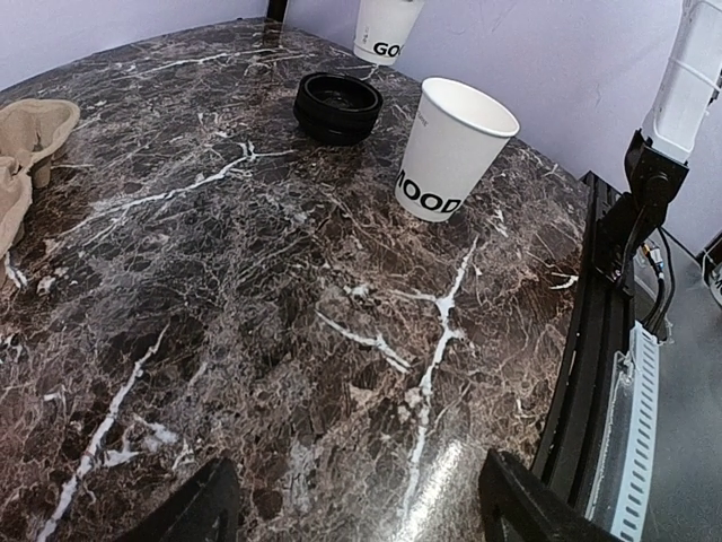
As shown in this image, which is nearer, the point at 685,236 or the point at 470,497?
the point at 470,497

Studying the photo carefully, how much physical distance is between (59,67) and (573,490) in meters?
0.744

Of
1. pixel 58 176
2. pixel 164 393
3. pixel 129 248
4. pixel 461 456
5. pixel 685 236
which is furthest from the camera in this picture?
pixel 685 236

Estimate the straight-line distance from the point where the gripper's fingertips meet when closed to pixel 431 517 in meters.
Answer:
0.132

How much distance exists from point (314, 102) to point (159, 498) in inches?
13.58

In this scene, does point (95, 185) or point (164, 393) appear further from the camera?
point (95, 185)

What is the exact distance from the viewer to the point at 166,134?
0.336 m

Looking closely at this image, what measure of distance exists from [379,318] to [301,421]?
0.092 meters

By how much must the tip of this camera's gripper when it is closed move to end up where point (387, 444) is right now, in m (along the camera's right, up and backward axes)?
(0.018, -0.045, -0.117)

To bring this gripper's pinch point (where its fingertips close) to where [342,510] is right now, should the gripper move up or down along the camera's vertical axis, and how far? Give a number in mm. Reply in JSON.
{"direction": "down", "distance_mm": 71}

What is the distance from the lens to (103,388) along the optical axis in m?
0.181

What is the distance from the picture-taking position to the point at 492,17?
1.744 feet

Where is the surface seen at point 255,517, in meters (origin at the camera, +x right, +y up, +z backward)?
(-0.048, -0.123, -0.164)

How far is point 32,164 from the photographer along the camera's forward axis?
21.5cm

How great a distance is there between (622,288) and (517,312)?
183 millimetres

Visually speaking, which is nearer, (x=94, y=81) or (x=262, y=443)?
(x=262, y=443)

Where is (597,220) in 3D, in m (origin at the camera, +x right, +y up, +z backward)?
(0.326, 0.069, -0.440)

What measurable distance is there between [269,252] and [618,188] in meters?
0.634

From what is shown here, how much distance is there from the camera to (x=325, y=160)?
0.368 metres

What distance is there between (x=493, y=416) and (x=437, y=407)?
43 mm

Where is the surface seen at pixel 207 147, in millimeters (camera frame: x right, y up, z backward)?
(-137, 119, -337)

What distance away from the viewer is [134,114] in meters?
0.347

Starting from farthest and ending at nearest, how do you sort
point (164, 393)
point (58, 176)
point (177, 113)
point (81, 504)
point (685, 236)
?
point (685, 236)
point (177, 113)
point (58, 176)
point (164, 393)
point (81, 504)

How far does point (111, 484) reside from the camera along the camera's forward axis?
0.151 m

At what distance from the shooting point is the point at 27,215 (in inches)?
9.19

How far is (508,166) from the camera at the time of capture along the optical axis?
1.567 feet

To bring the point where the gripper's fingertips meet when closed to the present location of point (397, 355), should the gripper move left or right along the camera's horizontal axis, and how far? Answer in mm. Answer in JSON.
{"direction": "right", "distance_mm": 28}
